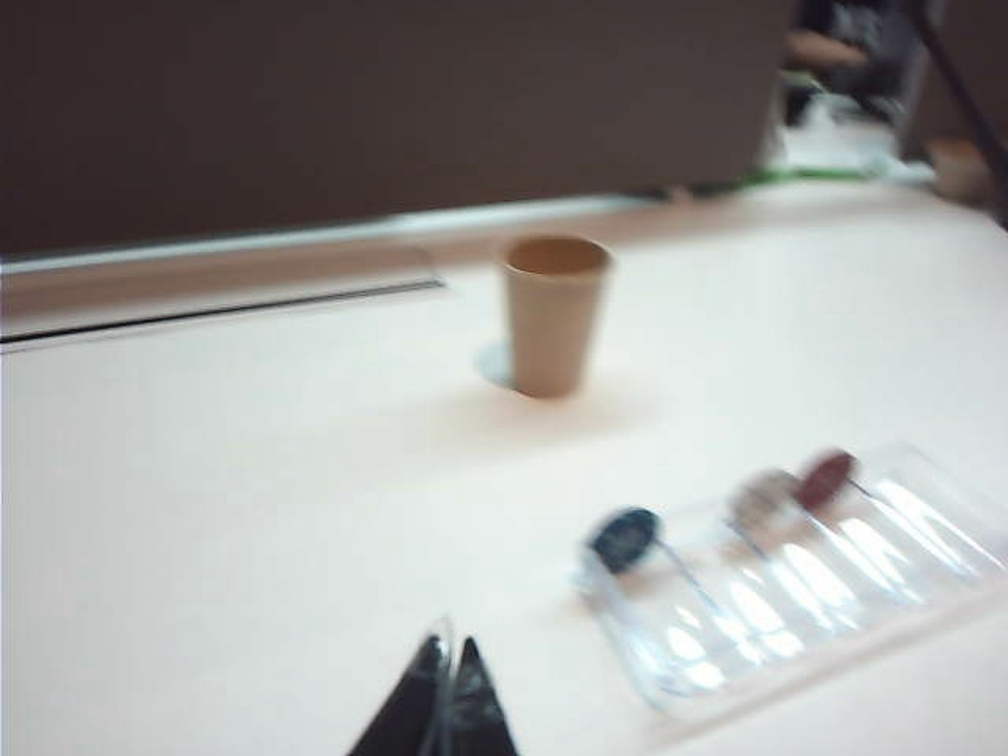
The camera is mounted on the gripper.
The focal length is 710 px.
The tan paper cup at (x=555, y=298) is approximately 0.054 meters in width.
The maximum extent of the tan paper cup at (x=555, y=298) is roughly 0.105 meters.
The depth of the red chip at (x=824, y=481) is 0.373 meters.
